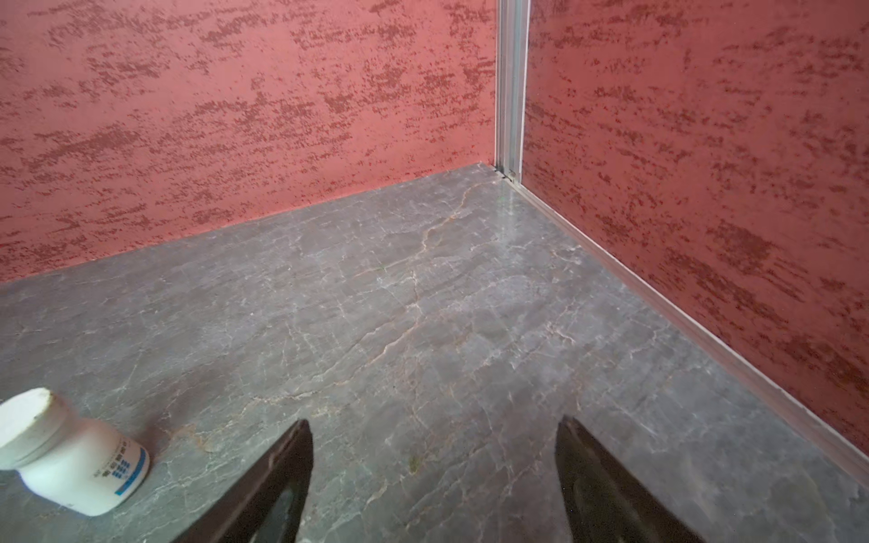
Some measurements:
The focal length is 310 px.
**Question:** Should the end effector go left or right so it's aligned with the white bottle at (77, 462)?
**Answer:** To reach the white bottle at (77, 462), the hand has to go left.

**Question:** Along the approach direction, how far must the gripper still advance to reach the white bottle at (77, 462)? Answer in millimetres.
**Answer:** The forward offset of the white bottle at (77, 462) from the gripper's fingertips along the gripper's pointing direction is 38 mm.

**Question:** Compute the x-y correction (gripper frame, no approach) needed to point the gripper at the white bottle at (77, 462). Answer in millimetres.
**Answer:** To center the white bottle at (77, 462) on the tool axis, the gripper moves 181 mm left and 69 mm down.

